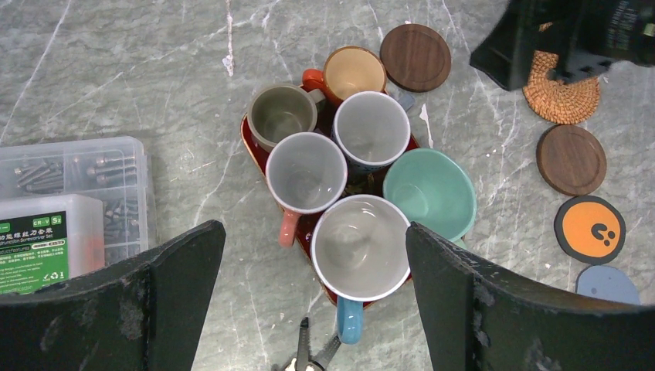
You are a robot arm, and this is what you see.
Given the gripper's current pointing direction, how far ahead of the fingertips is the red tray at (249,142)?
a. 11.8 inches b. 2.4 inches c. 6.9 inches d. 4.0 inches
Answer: c
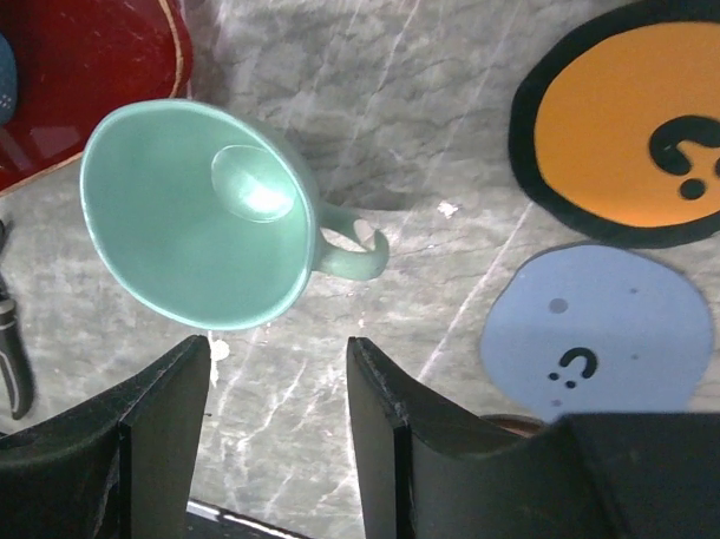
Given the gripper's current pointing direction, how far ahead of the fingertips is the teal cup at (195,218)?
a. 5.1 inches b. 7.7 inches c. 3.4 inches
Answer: c
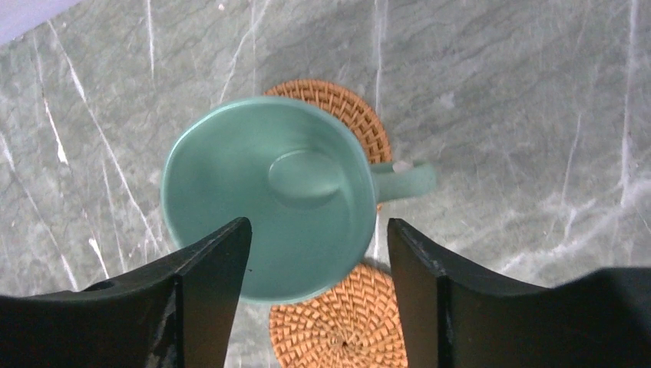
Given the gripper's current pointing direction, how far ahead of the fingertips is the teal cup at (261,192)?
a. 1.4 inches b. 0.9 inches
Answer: a
